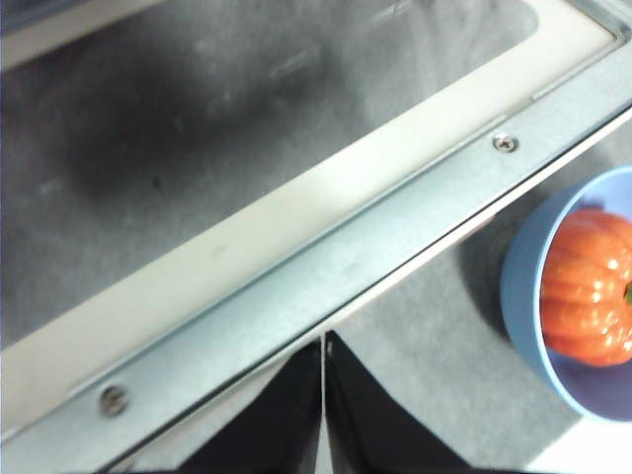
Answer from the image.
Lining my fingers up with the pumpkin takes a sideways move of 13.0 centimetres to the right.
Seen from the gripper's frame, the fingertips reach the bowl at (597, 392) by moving 15.4 centimetres to the right, 10.0 centimetres down and 10.2 centimetres forward.
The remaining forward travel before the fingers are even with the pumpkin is 9.8 centimetres.
